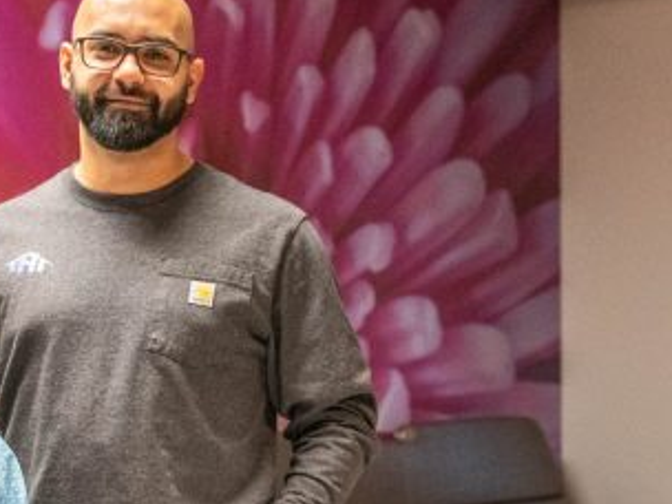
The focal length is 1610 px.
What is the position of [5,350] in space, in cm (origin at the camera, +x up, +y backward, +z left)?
(-13, -218, 45)

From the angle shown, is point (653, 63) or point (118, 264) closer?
point (118, 264)

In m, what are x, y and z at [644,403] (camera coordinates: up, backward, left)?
(-0.55, -5.85, -1.11)

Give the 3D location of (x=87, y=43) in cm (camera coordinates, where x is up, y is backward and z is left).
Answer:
(28, -218, 34)

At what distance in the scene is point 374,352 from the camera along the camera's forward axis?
508 cm

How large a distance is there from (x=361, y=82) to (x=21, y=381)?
307 cm

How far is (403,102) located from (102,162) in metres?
3.12

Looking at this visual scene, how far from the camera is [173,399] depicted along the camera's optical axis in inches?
83.7

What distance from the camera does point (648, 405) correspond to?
19.2ft

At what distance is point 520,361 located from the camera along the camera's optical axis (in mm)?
5830

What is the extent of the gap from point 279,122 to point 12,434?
8.88 ft

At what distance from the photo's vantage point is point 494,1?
5.75 m

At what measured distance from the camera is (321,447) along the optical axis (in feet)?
7.25

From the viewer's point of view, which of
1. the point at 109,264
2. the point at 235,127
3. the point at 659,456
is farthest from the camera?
the point at 659,456

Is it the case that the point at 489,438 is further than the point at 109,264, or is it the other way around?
the point at 489,438

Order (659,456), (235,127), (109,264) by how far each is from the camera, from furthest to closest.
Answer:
(659,456)
(235,127)
(109,264)

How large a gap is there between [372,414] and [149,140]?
1.62ft

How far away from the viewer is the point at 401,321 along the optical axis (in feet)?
17.1

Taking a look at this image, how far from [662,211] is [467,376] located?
3.20 ft

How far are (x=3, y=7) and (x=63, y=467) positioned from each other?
2.05 m

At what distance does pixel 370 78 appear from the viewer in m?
5.15

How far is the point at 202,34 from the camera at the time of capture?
4.49 m
